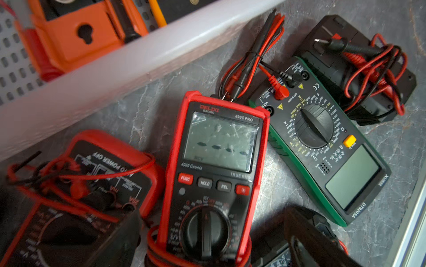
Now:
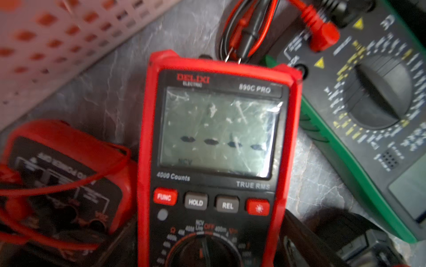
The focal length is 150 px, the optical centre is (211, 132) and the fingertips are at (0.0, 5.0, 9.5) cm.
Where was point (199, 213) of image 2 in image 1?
[206, 191]
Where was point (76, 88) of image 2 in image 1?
[113, 109]
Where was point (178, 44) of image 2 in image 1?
[191, 84]
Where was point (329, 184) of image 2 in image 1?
[292, 187]
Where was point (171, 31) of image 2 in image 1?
[186, 76]
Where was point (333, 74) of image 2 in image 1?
[288, 113]
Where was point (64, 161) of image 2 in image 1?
[112, 159]
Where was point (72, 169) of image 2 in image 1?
[117, 165]
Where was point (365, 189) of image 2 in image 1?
[312, 187]
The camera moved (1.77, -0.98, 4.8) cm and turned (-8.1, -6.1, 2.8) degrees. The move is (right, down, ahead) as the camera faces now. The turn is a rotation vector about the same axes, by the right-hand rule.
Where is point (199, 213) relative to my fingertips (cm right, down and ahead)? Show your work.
In image 1: (206, 191)
Lens distortion: small
Without the rotation = (206, 191) rotated by (8.1, 6.1, -2.8) degrees = (224, 168)
Parallax in y = 168 − 213 = -45 px
Pixels from centre = 168 − 132 = 36 px
Depth = (focal length × move down − pixels from centre × move ahead) ÷ parallax = (150 × (-0.98) − 36 × 4.8) ÷ (-45) = (-147 − 172.8) ÷ (-45) = -319.8 ÷ (-45) = 7.1 cm
Right of the camera ≈ -0.6 cm
Down from the camera ≈ 3.6 cm
Offset = (right, down, depth) − fingertips = (-0.6, 3.6, 7.1) − (0.0, 5.0, 9.5) = (-0.6, -1.4, -2.4) cm
Between the fingers? no
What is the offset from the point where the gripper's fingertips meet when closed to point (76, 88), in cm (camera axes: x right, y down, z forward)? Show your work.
In image 1: (113, 109)
Lens distortion: small
Without the rotation = (113, 109) rotated by (8.1, 6.1, -2.8) degrees = (131, 93)
Parallax in x = 131 − 76 = 55 px
Pixels from centre = 131 − 211 = -80 px
Depth = (focal length × move right − pixels from centre × move ahead) ÷ parallax = (150 × 1.77 − (-80) × 4.8) ÷ 55 = (265.5 − (-384)) ÷ 55 = 649.5 ÷ 55 = 11.8 cm
Right of the camera ≈ -10.6 cm
Down from the camera ≈ -3.2 cm
Offset = (right, down, depth) − fingertips = (-10.6, -3.2, 11.8) − (0.0, 5.0, 9.5) = (-10.6, -8.2, 2.3) cm
Between the fingers? no
